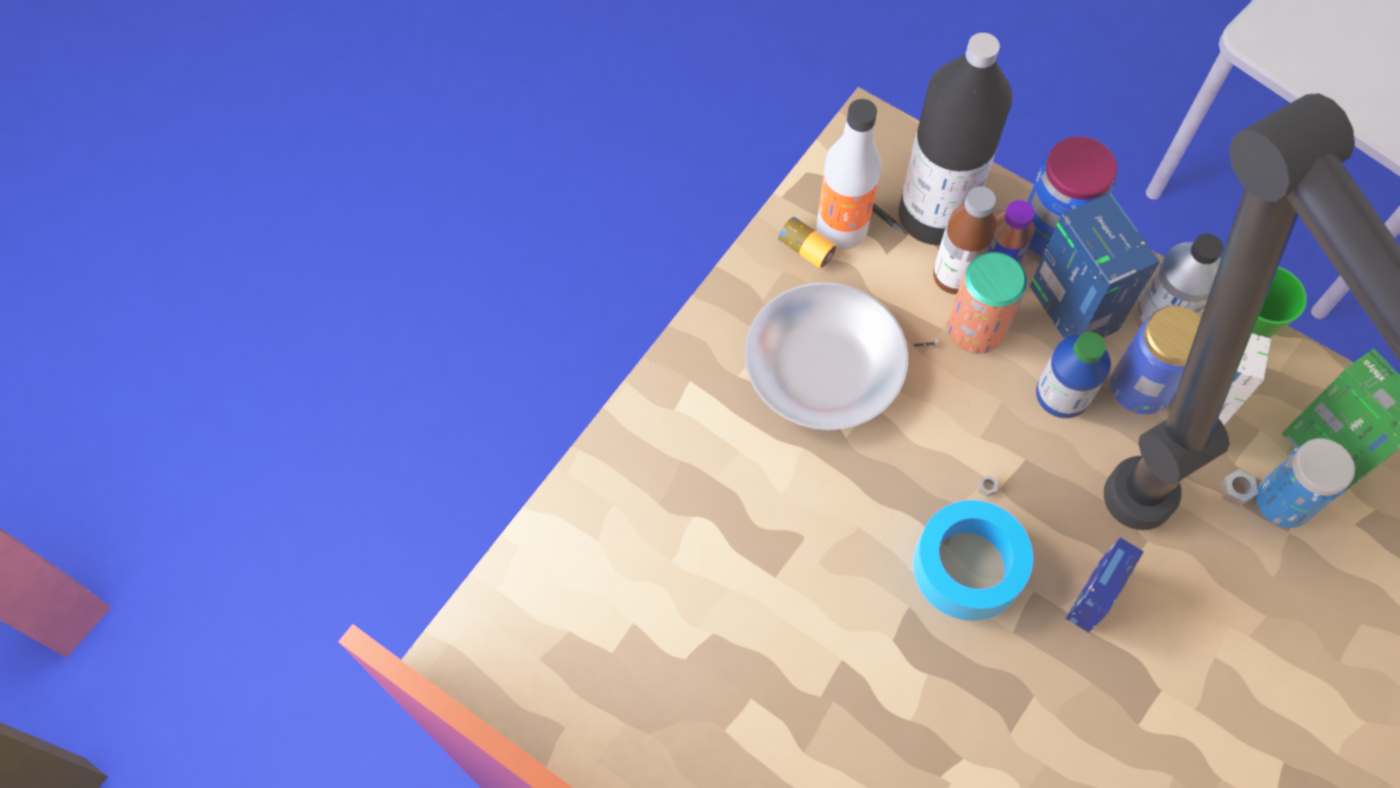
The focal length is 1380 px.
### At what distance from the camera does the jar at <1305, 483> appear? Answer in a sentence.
It's 1.38 m away.

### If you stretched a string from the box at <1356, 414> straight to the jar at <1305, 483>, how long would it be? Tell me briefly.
roughly 0.09 m

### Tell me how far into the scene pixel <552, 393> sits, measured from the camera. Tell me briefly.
Around 2.53 m.

